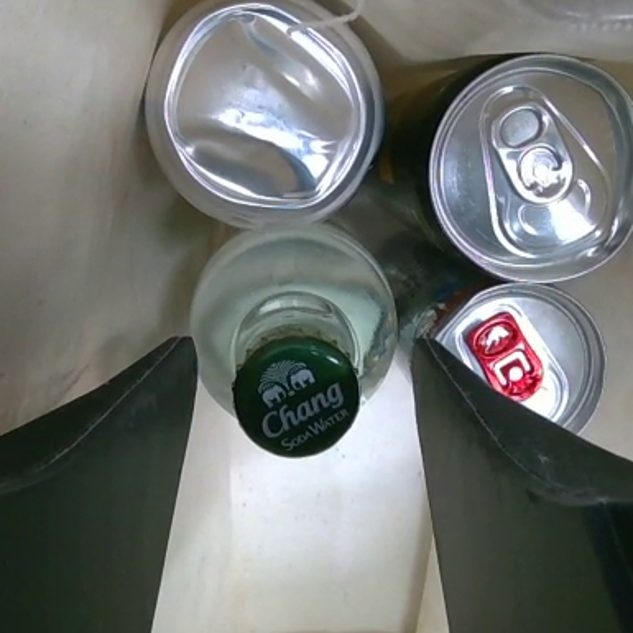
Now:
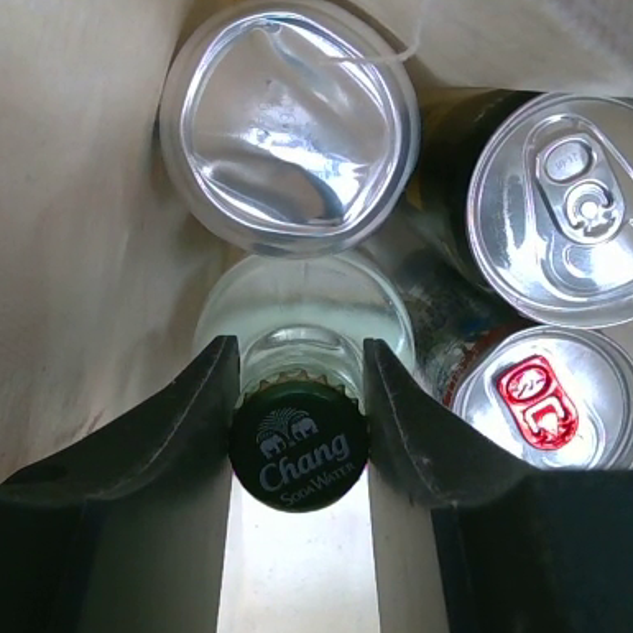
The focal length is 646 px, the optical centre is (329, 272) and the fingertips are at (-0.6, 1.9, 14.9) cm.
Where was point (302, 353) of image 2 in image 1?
[297, 315]
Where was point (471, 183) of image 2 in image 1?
[432, 150]
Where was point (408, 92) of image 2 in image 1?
[370, 71]
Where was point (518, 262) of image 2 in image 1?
[479, 223]
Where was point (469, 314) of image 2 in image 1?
[441, 280]
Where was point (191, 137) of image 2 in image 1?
[174, 119]
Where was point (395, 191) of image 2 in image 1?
[362, 165]
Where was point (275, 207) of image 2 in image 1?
[252, 183]
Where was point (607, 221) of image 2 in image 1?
[558, 181]
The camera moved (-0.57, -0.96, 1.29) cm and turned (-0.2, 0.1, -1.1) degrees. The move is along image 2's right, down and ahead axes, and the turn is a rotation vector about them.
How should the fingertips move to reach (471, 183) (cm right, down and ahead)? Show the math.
Same point in image 1: (432, 150)
Lens distortion: small
Without the rotation = (432, 150) rotated by (0.2, -0.1, 1.1) degrees = (433, 150)
Shift in x = 433 - 471 = -38 px
Pixels from centre = 433 - 329 = 104 px
Depth = (focal length * move right - pixels from centre * move ahead) / shift = (646 * (-0.57) - 104 * 1.29) / (-38) = (-368.22 - 134.16) / (-38) = -502.38 / (-38) = 13.2 cm
Right of the camera = (x - centre x) * depth / focal length = (471 - 329) * 13.2 / 646 = 2.9 cm
Down from the camera = (y - centre y) * depth / focal length = (183 - 272) * 13.2 / 646 = -1.8 cm
Offset = (right, down, depth) - fingertips = (2.9, -1.8, 13.2) - (-0.6, 1.9, 14.9) = (3.5, -3.7, -1.7) cm
Between the fingers? no
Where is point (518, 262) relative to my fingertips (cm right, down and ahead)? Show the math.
Same point in image 1: (479, 223)
Lens distortion: small
Without the rotation = (479, 223) rotated by (0.2, -0.1, 1.1) degrees = (479, 224)
Shift in x = 479 - 518 = -39 px
Pixels from centre = 479 - 329 = 150 px
Depth = (focal length * move right - pixels from centre * move ahead) / shift = (646 * (-0.57) - 150 * 1.29) / (-39) = (-368.22 - 193.5) / (-39) = -561.72 / (-39) = 14.4 cm
Right of the camera = (x - centre x) * depth / focal length = (518 - 329) * 14.4 / 646 = 4.2 cm
Down from the camera = (y - centre y) * depth / focal length = (262 - 272) * 14.4 / 646 = -0.2 cm
Offset = (right, down, depth) - fingertips = (4.2, -0.2, 14.4) - (-0.6, 1.9, 14.9) = (4.8, -2.1, -0.5) cm
Between the fingers? maybe
